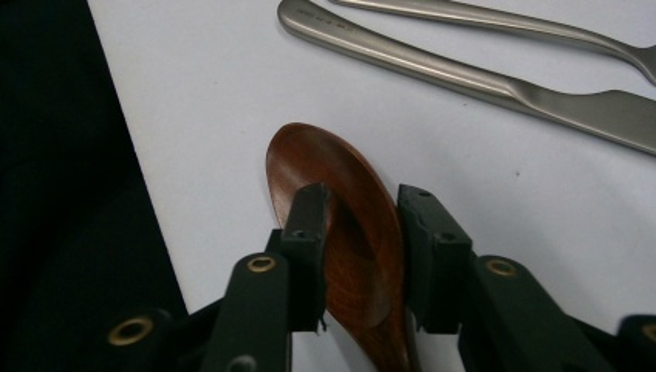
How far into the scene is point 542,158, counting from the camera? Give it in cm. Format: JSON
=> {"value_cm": 12}
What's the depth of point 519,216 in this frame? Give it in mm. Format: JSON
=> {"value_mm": 110}
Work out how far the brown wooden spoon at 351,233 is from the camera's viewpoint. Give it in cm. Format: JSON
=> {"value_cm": 9}
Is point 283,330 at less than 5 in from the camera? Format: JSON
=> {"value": true}
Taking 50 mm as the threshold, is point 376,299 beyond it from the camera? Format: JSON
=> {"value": true}
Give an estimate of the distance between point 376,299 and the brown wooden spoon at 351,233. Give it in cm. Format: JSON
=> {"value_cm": 2}
